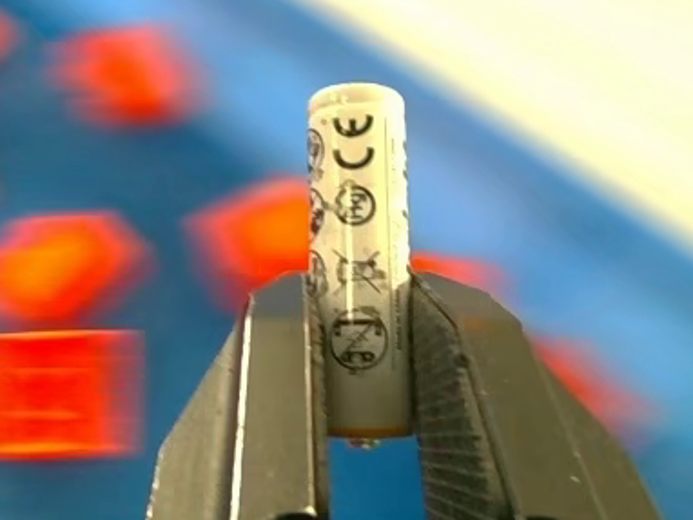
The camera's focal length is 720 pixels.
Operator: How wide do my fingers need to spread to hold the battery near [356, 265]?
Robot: ~0.5 inches
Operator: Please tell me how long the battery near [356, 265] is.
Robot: ~1.9 inches
